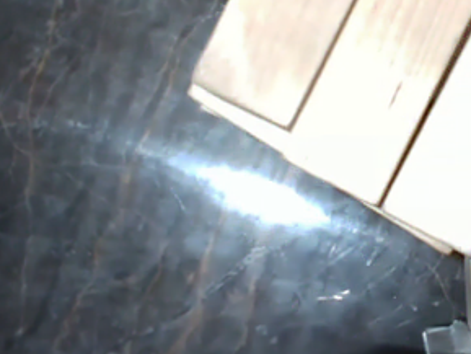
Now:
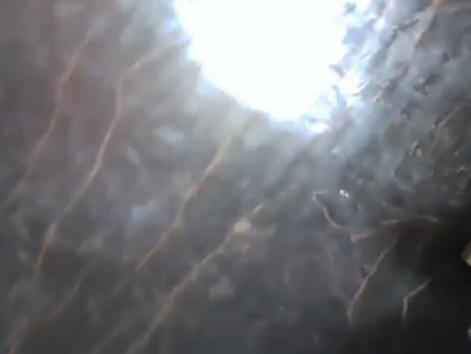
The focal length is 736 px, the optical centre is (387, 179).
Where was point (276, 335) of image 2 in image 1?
out of view
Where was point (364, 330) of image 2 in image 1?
out of view
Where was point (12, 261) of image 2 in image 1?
out of view
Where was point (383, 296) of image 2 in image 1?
out of view
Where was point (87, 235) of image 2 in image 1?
out of view
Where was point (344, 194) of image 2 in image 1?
out of view
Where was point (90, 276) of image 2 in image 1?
out of view
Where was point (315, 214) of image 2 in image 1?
out of view
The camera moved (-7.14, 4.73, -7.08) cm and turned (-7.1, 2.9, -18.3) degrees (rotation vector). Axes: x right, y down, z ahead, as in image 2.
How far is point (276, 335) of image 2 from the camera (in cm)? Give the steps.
In image 1: out of view, so can't triangulate
Depth ≈ 30.9 cm
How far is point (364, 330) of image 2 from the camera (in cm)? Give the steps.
In image 1: out of view, so can't triangulate
Depth ≈ 31.1 cm
